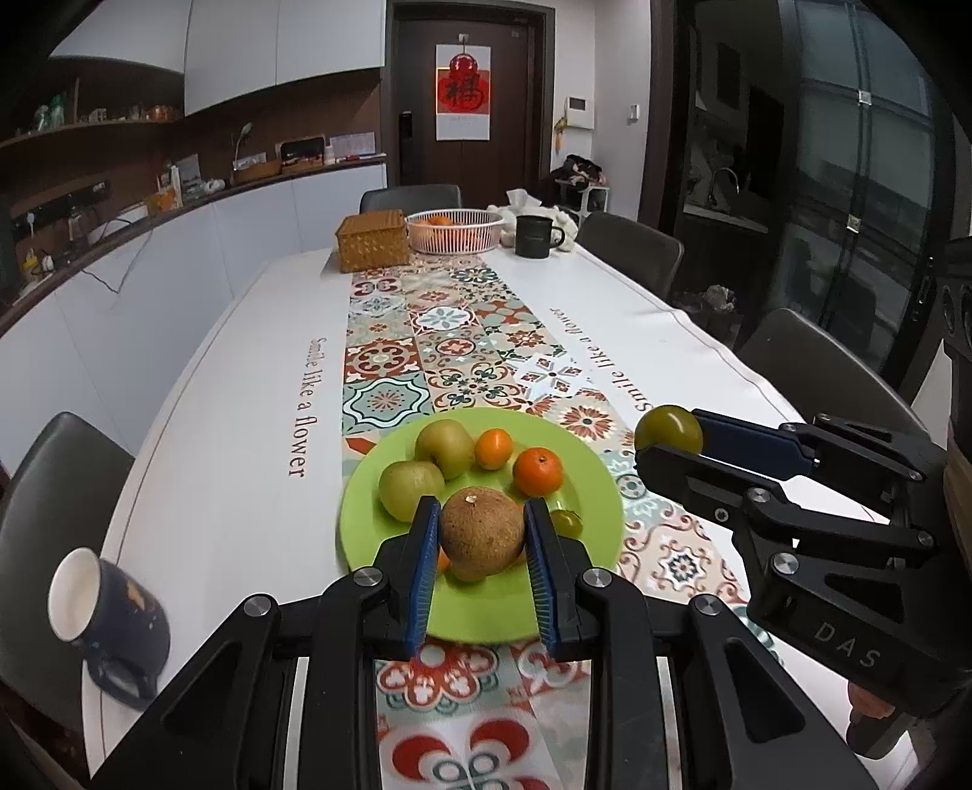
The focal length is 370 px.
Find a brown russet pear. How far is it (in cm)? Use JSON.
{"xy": [482, 533], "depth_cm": 10.0}
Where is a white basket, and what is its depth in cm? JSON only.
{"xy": [456, 233], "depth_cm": 77.8}
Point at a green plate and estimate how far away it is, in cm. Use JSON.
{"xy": [365, 487], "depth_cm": 28.6}
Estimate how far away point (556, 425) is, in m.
0.342
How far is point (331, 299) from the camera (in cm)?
63.6
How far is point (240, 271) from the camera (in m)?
1.511
